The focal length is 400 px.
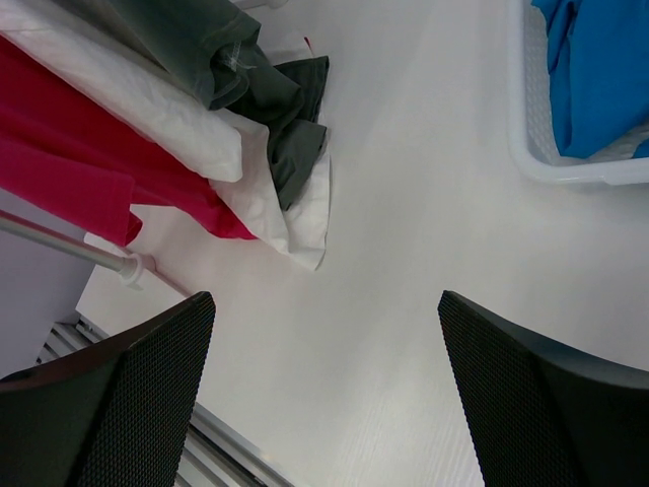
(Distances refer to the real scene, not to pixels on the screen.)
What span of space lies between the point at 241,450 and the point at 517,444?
44.4 centimetres

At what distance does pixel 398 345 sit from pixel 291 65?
0.447m

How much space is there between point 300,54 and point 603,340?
552 mm

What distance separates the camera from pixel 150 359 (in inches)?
3.87

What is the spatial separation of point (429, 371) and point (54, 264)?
70.9 centimetres

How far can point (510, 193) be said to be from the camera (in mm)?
394

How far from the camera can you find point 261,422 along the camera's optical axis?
1.496 feet

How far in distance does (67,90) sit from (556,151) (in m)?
0.463

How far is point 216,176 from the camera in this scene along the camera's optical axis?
44.9 centimetres

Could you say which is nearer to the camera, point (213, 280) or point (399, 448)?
point (399, 448)

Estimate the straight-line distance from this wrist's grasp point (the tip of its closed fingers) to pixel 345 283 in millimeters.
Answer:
310

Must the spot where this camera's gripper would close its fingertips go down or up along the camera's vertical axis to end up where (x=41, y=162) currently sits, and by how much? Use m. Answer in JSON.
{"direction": "up", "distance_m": 0.092}

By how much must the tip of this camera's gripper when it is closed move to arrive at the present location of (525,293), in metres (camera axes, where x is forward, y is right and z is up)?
(0.208, 0.180, -0.022)

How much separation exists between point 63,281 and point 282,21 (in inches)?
24.78

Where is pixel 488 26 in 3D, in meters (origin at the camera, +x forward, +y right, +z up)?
(0.470, 0.191, 0.264)

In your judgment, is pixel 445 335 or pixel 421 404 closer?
pixel 445 335

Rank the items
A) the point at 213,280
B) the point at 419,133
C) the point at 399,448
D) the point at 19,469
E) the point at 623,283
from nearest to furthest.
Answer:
1. the point at 19,469
2. the point at 623,283
3. the point at 399,448
4. the point at 419,133
5. the point at 213,280

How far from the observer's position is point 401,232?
1.451ft

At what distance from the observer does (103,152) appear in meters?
0.393

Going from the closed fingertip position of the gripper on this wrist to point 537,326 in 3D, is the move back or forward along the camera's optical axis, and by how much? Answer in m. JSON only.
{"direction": "forward", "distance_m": 0.195}

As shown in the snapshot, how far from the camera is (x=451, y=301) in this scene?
5.44 inches

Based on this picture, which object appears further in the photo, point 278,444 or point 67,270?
point 67,270

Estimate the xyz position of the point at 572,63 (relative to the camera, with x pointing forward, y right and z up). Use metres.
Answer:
(0.323, 0.201, 0.152)

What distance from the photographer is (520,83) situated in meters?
0.314

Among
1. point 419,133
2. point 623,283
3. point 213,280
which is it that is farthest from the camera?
point 213,280

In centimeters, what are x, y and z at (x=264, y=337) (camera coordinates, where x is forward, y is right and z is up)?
(49.2, -8.0, -11.1)

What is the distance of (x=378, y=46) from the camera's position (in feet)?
1.814
